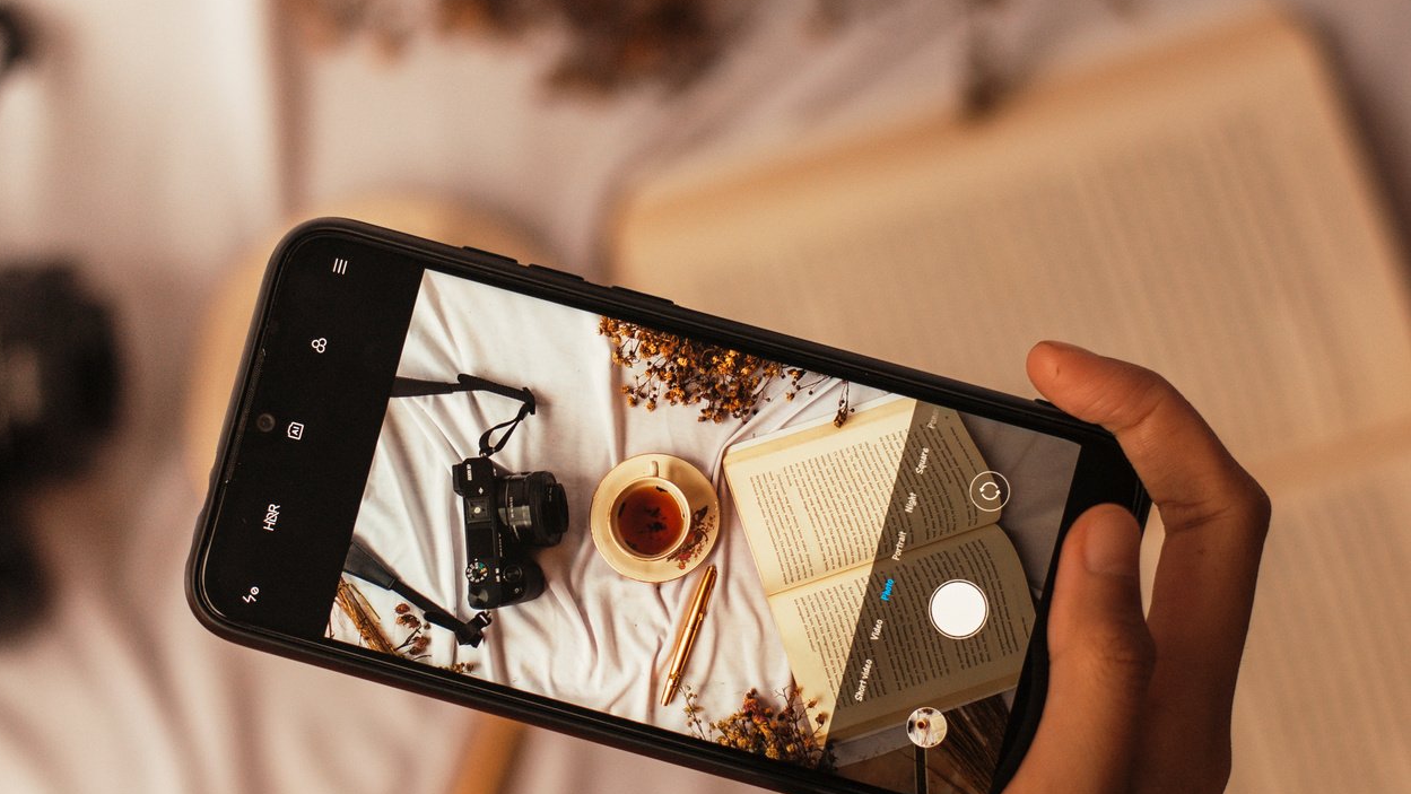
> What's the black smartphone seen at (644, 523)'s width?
Maybe 8.6cm.
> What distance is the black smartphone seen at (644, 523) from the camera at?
Depth: 28.6cm.
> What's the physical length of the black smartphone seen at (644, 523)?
Best guess, 16.5cm.
